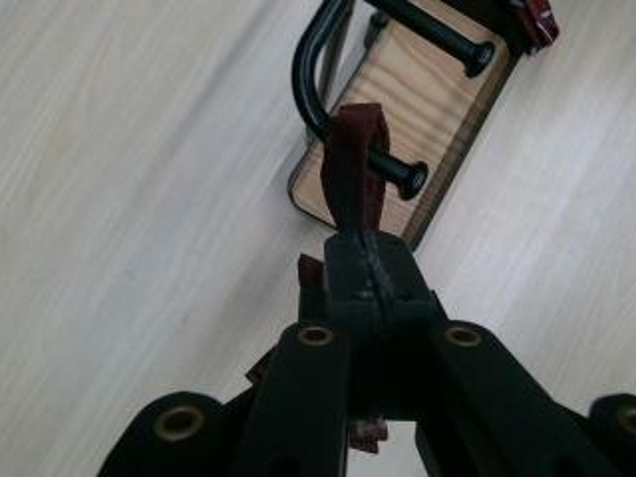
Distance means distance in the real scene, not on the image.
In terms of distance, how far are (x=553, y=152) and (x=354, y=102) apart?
16.0 cm

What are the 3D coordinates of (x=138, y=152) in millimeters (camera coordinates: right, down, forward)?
(-134, -64, 320)

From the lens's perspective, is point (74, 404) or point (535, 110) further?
point (535, 110)

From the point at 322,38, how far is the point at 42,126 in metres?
0.28

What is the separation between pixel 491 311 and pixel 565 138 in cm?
14.8

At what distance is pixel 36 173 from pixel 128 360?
0.15 metres

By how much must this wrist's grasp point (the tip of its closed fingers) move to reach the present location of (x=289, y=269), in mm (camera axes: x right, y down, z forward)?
(-33, 16, 204)

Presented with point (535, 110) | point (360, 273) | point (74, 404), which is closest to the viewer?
point (360, 273)

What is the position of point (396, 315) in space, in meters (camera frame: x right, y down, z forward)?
(0.015, 0.015, 0.082)

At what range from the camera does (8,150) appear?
1.042 ft

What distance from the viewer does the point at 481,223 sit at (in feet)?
1.07

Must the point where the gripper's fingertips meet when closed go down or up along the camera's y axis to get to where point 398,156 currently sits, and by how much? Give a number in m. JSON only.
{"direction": "up", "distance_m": 0.067}

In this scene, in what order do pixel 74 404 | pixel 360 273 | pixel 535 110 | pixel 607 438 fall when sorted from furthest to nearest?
pixel 535 110, pixel 74 404, pixel 360 273, pixel 607 438

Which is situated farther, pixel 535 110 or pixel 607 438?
pixel 535 110

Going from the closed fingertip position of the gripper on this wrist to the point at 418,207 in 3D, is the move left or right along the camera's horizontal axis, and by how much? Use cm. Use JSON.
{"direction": "right", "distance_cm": 6.2}

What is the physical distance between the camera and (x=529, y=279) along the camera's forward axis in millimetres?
323

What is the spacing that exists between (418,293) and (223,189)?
0.26 metres

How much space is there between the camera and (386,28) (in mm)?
326

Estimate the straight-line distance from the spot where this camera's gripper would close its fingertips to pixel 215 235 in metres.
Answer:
0.22

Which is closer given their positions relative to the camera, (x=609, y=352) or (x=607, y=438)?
(x=607, y=438)

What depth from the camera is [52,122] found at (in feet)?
1.05

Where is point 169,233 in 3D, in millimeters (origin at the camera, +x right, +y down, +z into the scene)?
(-108, -4, 316)

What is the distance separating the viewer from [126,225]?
12.42 inches

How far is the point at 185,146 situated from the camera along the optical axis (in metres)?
0.32

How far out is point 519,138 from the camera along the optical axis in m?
0.33

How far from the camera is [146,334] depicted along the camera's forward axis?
31.0 cm

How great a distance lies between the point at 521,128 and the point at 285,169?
0.613ft
